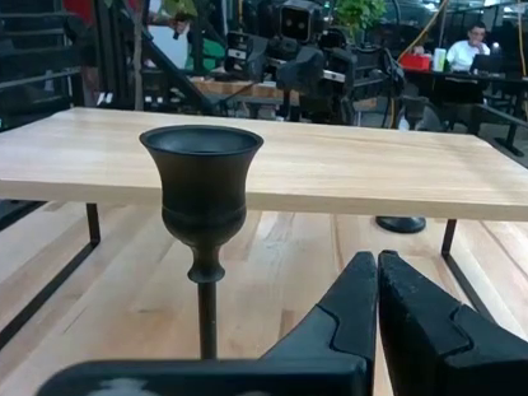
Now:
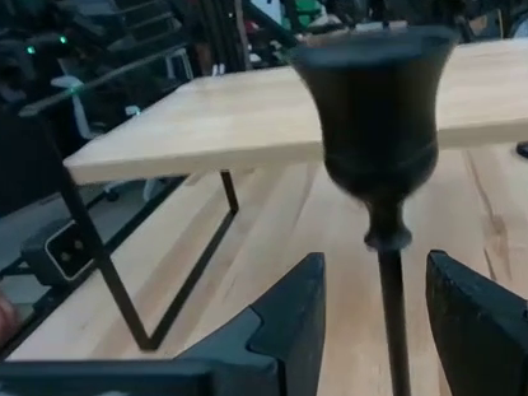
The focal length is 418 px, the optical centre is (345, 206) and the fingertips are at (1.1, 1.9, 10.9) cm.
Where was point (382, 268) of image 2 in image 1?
[199, 297]
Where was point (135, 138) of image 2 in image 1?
out of view
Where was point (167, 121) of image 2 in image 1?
[34, 146]
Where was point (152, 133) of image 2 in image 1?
[13, 155]
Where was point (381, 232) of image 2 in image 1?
[202, 268]
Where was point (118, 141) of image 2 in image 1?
out of view
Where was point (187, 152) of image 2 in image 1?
[52, 181]
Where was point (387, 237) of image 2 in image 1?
[206, 272]
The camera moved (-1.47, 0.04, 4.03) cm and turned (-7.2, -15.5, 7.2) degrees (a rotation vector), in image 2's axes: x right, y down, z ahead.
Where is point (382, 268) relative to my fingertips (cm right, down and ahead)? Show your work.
Same point in image 1: (199, 297)
Lens distortion: small
Without the rotation = (199, 297) rotated by (7.2, 15.5, -7.2) degrees = (327, 249)
Parallax in x = 327 - 382 = -55 px
Pixels from centre = 327 - 345 = -18 px
Depth = (focal length · move right - pixels from centre · move ahead) / parallax = (418 · (-1.47) - (-18) · 4.03) / (-55) = (-614.46 - (-72.54)) / (-55) = -541.92 / (-55) = 9.9 cm
Right of the camera = (x - centre x) · depth / focal length = (382 - 345) · 9.9 / 418 = 0.9 cm
Down from the camera = (y - centre y) · depth / focal length = (268 - 206) · 9.9 / 418 = 1.5 cm
From the fingertips = (right, down, depth) - fingertips = (0.9, 1.5, 9.9) - (1.1, 1.9, 10.9) = (-0.2, -0.4, -1.0) cm
Between the fingers? yes
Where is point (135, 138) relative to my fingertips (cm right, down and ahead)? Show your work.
Same point in image 1: out of view, so can't triangulate
Estimated depth ≈ 25.3 cm
Right of the camera = (x - centre x) · depth / focal length = (135 - 345) · 25.3 / 418 = -12.7 cm
Down from the camera = (y - centre y) · depth / focal length = (138 - 206) · 25.3 / 418 = -4.1 cm
From the fingertips = (right, down, depth) - fingertips = (-12.7, -4.1, 25.3) - (1.1, 1.9, 10.9) = (-13.8, -6.0, 14.4) cm
Between the fingers? no
